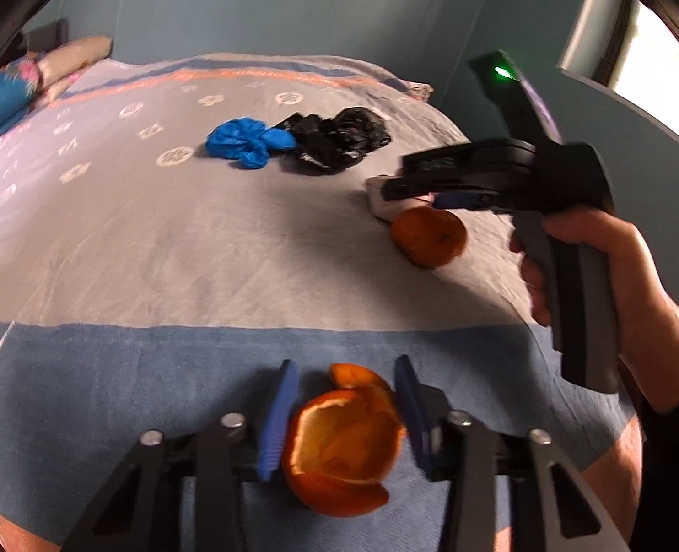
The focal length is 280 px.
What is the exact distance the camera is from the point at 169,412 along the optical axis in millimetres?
98

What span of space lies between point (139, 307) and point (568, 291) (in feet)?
0.797

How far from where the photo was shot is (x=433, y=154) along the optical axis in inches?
5.84

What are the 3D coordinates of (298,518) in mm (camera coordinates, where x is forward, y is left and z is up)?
(81, 17, -96)

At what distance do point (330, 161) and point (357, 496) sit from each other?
0.269 metres

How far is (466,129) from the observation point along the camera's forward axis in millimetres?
1136

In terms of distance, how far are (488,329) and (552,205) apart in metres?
0.101

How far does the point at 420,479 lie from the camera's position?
101 millimetres

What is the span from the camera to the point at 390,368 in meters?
0.142

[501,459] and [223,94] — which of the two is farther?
[223,94]

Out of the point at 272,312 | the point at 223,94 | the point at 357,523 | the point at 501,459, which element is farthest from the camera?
the point at 223,94

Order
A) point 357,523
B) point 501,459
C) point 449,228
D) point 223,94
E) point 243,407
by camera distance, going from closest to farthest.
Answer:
point 501,459, point 357,523, point 243,407, point 449,228, point 223,94

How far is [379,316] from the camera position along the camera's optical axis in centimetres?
16.6

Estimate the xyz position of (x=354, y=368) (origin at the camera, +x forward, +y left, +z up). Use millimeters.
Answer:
(114, -6, -39)

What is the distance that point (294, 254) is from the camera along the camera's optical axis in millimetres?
187

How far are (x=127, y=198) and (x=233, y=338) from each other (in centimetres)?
18.5

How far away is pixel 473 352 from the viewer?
0.525ft

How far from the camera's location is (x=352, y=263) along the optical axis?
0.193 m

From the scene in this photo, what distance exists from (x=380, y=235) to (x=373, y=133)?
0.151 m

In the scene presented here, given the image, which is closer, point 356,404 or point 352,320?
point 356,404

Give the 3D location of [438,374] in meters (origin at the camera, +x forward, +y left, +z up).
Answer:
(0.144, -0.055, -0.055)

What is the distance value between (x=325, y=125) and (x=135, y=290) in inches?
9.48

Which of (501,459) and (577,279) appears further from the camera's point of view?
(577,279)
